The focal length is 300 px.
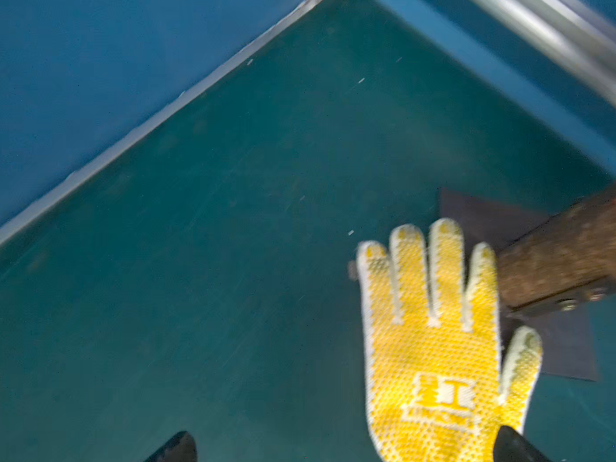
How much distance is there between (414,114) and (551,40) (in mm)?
129

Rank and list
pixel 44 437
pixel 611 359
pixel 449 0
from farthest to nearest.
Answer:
pixel 449 0 → pixel 611 359 → pixel 44 437

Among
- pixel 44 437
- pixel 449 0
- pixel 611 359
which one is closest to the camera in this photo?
pixel 44 437

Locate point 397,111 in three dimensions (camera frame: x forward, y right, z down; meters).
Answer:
(0.301, 0.091, -0.109)

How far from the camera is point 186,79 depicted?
0.322 metres

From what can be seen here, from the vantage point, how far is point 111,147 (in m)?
0.285

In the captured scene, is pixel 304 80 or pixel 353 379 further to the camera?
pixel 304 80

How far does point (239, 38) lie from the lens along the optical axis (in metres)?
0.356

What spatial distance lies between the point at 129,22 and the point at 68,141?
95mm

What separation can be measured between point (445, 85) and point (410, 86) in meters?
0.042

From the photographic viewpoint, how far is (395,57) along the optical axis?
33.3 cm

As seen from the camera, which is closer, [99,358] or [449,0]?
[99,358]

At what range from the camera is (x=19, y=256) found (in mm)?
212

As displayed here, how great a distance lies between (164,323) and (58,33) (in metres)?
0.188

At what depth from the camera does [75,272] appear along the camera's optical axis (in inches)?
8.25

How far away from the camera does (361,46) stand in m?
0.333

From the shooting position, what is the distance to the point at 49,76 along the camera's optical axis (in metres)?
0.232

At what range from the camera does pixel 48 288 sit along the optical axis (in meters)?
0.205

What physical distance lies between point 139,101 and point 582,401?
435 mm

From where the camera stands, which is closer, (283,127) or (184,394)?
(184,394)

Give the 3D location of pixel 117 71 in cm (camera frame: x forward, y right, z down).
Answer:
(26.7, -14.5, -11.4)

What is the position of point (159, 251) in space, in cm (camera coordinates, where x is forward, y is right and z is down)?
(22.0, -10.1, 1.5)

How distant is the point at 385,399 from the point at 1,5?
0.308 metres
